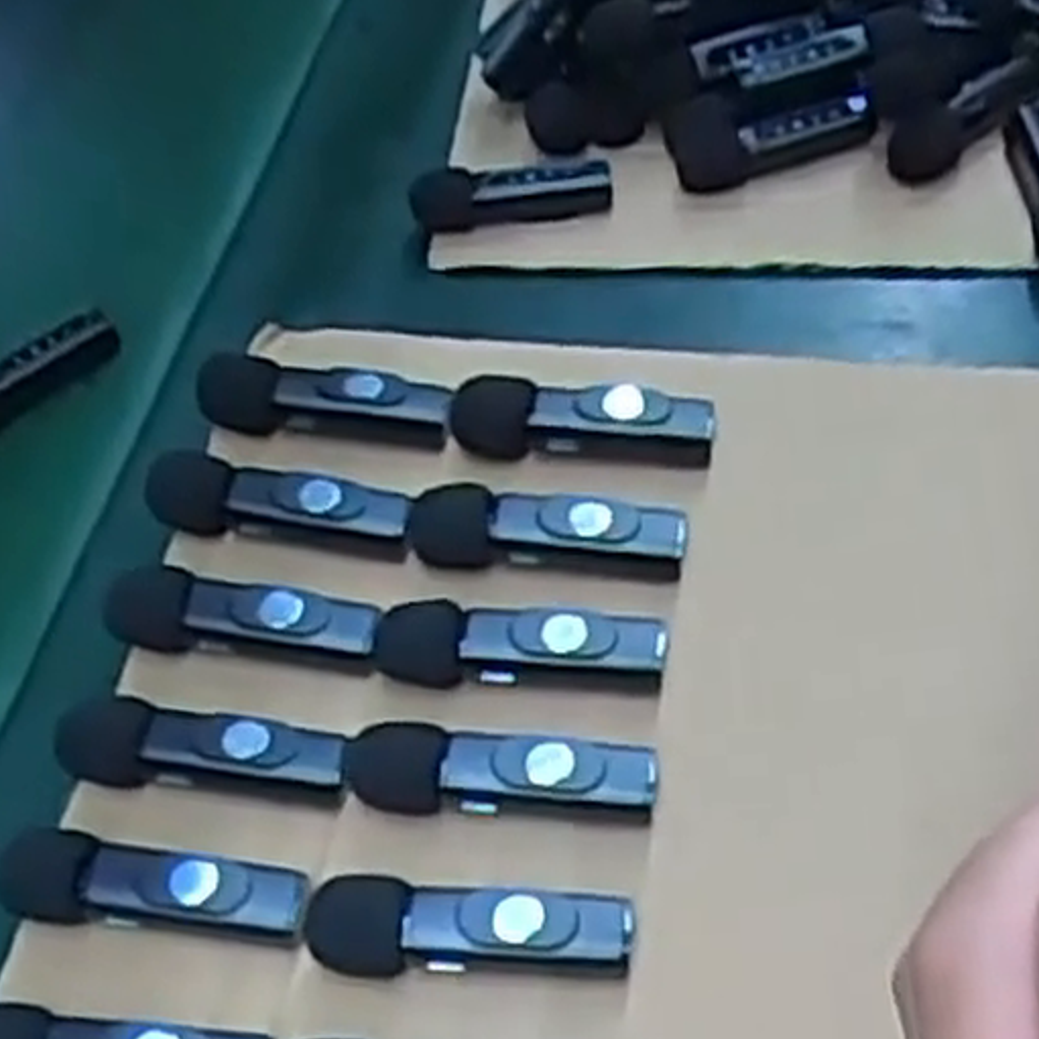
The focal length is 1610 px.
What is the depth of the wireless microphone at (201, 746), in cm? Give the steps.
Edge pixels: (55, 738), (345, 751)
Real size parallel to the image plane ≈ 6.4 cm
Apparent size = sqrt((345 - 55)^2 + (751 - 738)^2) = 290 px
Distance = focal length * real size / apparent size = 1610 * 6.4 / 290 = 35.5 cm
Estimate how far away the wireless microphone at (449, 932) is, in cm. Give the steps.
Edge pixels: (302, 926), (635, 926)
Real size parallel to the image plane ≈ 6.7 cm
Apparent size = 635 - 302 = 333 px
Distance = focal length * real size / apparent size = 1610 * 6.7 / 333 = 32.4 cm
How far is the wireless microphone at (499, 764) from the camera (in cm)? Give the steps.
Edge pixels: (344, 766), (658, 772)
Real size parallel to the image plane ≈ 6.7 cm
Apparent size = sqrt((658 - 344)^2 + (772 - 766)^2) = 314 px
Distance = focal length * real size / apparent size = 1610 * 6.7 / 314 = 34.4 cm
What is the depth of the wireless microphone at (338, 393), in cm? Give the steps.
Edge pixels: (196, 388), (448, 415)
Real size parallel to the image plane ≈ 6.5 cm
Apparent size = sqrt((448 - 196)^2 + (415 - 388)^2) = 253 px
Distance = focal length * real size / apparent size = 1610 * 6.5 / 253 = 41.4 cm
